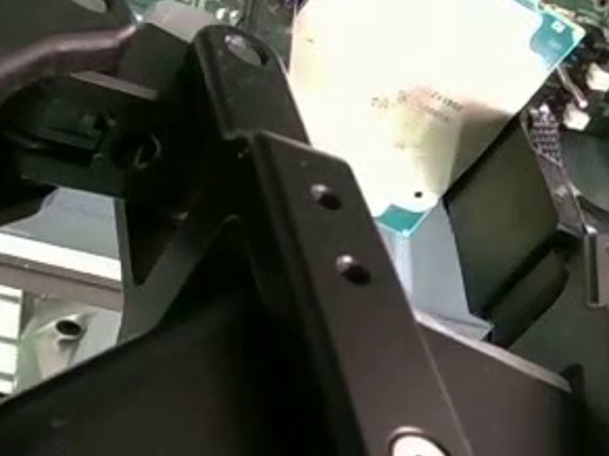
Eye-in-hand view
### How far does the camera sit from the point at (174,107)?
It's roughly 4.5 in from the lens.

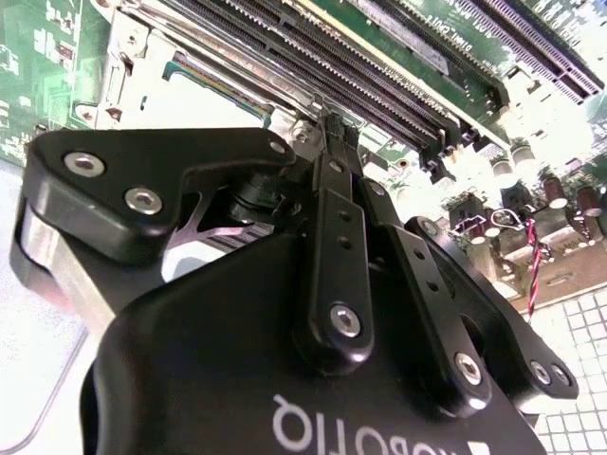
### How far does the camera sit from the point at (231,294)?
It's roughly 2.9 in from the lens.

